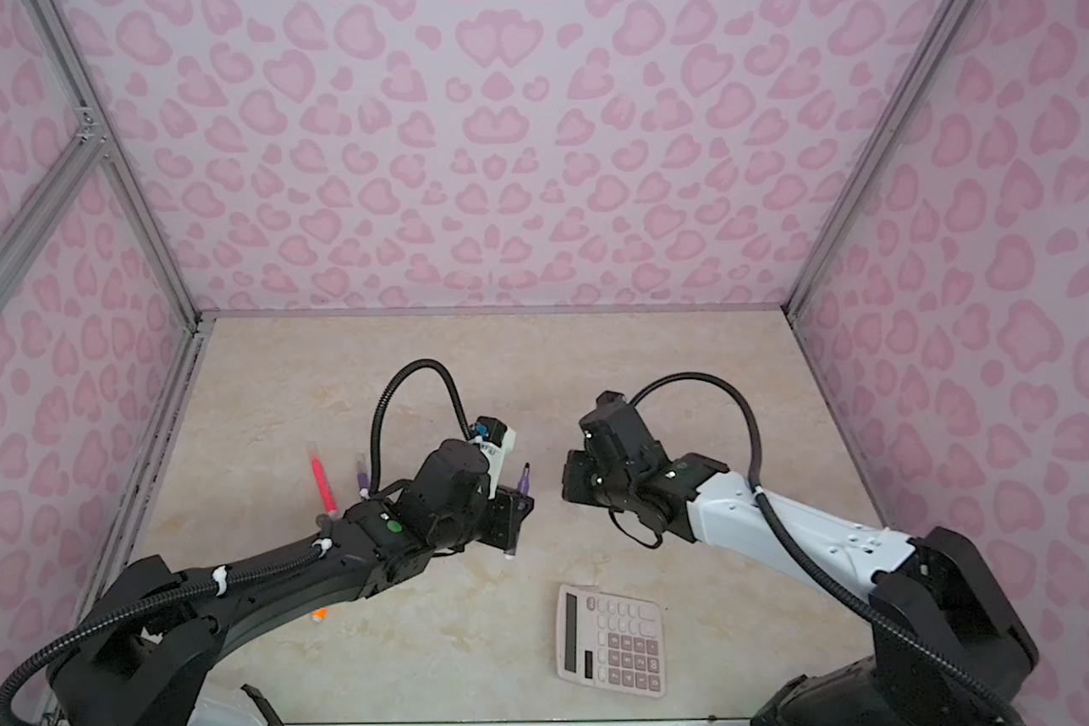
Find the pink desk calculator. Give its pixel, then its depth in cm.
(607, 640), 82.3 cm
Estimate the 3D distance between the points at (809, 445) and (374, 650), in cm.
75.9
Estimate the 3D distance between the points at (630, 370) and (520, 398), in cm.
21.2
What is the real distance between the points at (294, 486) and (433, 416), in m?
0.253
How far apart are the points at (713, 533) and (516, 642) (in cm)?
36.4
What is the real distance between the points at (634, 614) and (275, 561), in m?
0.535
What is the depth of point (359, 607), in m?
0.874
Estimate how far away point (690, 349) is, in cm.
118.2
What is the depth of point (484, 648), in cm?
84.0
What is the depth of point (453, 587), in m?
0.890
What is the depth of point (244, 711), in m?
0.608
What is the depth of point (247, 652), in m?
0.838
